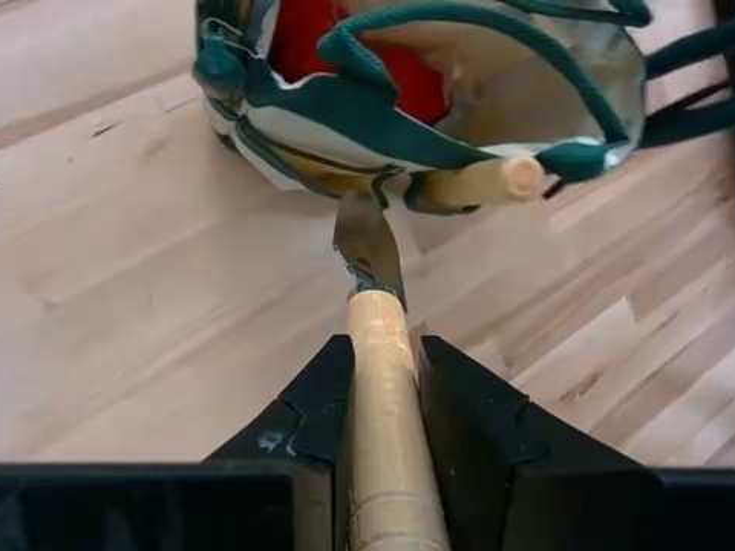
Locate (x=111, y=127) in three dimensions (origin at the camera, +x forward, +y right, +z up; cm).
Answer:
(28.1, -15.0, 8.7)

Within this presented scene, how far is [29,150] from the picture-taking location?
0.264 meters

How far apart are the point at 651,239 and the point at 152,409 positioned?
456mm

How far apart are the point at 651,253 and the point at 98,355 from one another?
47.7 centimetres

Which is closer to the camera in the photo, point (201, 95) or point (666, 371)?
point (201, 95)

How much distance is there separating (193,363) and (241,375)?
32 millimetres

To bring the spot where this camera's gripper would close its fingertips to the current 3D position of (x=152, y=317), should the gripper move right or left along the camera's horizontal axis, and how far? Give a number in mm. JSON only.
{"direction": "left", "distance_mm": 136}

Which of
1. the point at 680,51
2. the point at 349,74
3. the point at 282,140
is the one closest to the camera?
the point at 349,74

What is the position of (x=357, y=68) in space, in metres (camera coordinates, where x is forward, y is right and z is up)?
(0.188, -0.004, 0.079)

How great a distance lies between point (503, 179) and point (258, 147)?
0.109 meters

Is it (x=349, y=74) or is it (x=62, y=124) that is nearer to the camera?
(x=349, y=74)

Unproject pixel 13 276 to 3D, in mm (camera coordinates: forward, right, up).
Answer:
(265, -199, 0)

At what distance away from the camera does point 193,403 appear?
1.026ft

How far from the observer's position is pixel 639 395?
49.2cm

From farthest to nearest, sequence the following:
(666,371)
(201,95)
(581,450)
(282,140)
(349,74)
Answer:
(666,371), (201,95), (282,140), (349,74), (581,450)

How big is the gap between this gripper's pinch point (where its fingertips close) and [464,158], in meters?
0.132

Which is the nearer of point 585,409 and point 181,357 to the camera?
point 181,357

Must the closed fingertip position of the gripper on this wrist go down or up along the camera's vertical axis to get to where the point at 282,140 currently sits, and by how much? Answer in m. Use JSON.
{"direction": "up", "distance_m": 0.079}

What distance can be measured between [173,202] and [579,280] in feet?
1.123

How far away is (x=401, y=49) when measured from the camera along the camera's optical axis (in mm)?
298

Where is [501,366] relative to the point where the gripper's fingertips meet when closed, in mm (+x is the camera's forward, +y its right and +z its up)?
(307, 107, -55)

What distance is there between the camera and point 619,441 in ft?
1.590

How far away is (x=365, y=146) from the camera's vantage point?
210 millimetres

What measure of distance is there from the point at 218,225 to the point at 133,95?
9.0 centimetres

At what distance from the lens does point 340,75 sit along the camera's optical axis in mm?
192

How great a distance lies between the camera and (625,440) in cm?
48.9

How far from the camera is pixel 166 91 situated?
29.2 cm
